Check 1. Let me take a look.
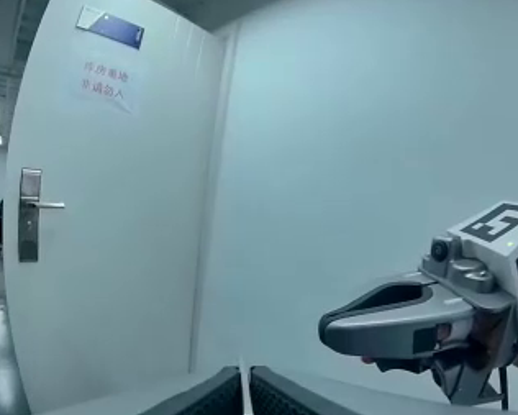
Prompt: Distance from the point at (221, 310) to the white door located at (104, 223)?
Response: That's roughly 27.9 inches.

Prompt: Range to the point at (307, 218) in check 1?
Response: It's 40.0 inches away.

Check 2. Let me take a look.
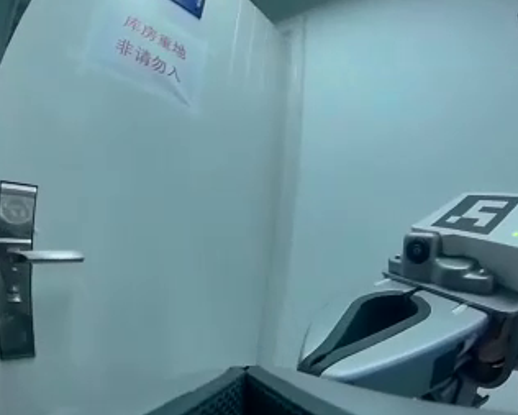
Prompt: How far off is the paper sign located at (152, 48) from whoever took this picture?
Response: Approximately 22.5 inches.

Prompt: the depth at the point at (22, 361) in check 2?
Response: 12.1 inches or so.

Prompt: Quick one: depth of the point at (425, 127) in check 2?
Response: The depth is 30.9 inches.

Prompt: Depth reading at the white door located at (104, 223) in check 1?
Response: Approximately 36.4 inches.

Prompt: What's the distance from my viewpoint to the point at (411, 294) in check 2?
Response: Estimated at 5.4 inches.

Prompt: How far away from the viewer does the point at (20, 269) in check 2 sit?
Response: About 13.2 inches.

